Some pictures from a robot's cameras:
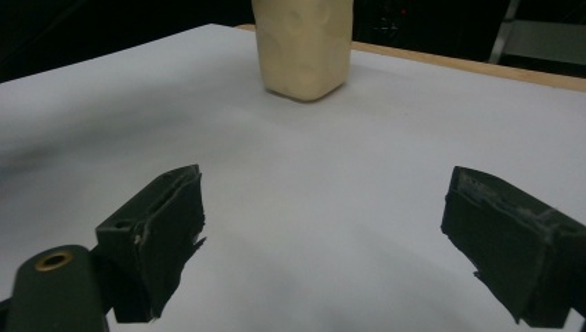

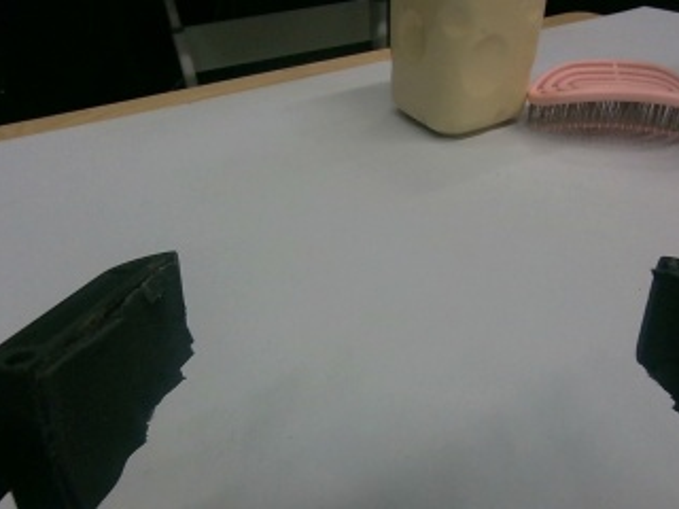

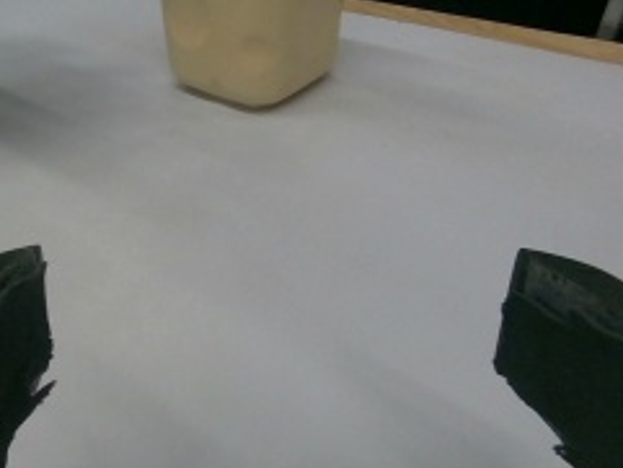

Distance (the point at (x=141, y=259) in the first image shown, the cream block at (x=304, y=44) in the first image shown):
10.2 inches
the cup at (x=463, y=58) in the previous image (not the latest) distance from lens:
11.2 inches
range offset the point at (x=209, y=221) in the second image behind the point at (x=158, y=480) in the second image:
4.4 inches
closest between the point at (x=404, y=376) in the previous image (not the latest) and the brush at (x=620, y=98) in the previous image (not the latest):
The point at (x=404, y=376) in the previous image (not the latest)
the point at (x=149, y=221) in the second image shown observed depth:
10.6 inches
